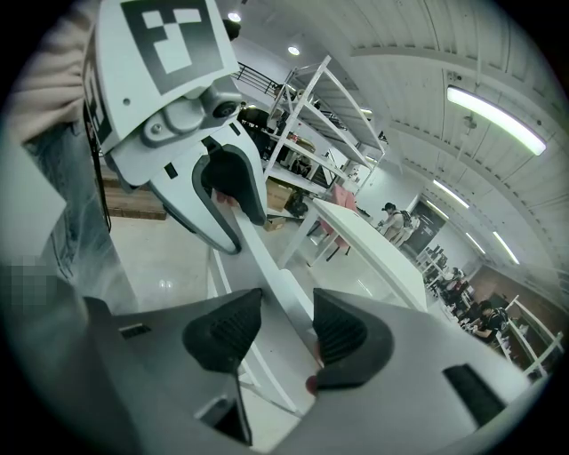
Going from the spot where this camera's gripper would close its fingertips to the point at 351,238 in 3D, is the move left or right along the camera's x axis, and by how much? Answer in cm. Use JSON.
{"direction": "right", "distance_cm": 33.9}

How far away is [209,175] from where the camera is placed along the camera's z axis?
0.15 m

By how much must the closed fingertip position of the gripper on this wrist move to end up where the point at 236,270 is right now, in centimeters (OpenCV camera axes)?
(-5.0, 0.3, 3.7)

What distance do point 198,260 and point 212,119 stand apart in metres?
1.13

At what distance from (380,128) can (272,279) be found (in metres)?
3.61

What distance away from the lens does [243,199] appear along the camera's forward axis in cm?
15.3

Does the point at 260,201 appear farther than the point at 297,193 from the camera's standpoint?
No

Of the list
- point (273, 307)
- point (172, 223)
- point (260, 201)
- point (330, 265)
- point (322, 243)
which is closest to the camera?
point (273, 307)

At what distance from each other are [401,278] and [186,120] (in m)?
0.78

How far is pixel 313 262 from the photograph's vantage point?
147.4 cm

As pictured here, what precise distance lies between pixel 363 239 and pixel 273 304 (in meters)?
0.66

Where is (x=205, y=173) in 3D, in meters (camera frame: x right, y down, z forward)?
(-0.098, -0.059, 0.144)

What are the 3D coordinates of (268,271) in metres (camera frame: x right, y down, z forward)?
(-0.016, 0.044, 0.115)

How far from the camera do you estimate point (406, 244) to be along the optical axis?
4.72 metres

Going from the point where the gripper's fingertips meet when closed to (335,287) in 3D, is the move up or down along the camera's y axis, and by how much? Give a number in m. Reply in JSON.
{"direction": "down", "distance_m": 0.702}

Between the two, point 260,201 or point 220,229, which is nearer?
point 220,229

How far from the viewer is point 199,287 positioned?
782mm

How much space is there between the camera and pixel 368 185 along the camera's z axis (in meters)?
5.62

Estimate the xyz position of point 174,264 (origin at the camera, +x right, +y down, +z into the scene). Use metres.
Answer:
(-0.825, 0.313, 0.802)

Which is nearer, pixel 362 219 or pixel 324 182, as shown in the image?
pixel 362 219

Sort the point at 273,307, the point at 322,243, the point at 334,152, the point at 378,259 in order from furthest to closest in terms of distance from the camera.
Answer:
1. the point at 334,152
2. the point at 322,243
3. the point at 378,259
4. the point at 273,307

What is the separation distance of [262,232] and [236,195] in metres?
1.51

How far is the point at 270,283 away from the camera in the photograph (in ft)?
0.35

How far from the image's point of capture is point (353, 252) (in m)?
2.40

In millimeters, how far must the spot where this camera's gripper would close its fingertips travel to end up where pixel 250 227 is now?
73

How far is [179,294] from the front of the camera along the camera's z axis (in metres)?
0.67

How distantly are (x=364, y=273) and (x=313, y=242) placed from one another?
1033mm
